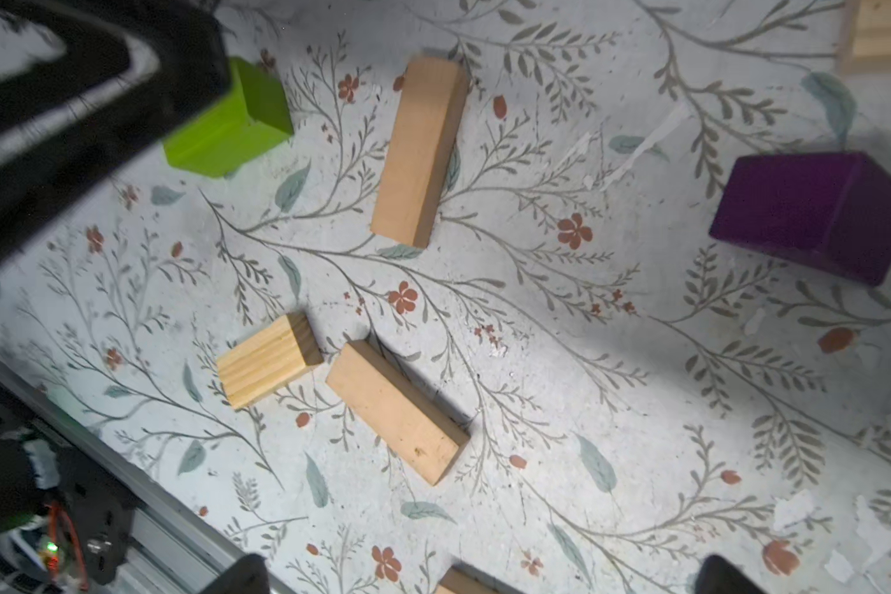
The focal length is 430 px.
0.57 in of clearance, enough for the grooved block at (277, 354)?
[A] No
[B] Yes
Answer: A
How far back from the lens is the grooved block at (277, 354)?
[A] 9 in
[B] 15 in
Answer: A
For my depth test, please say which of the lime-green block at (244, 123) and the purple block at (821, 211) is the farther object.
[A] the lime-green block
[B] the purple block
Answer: A
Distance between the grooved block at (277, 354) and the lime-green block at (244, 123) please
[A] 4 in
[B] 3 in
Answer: A
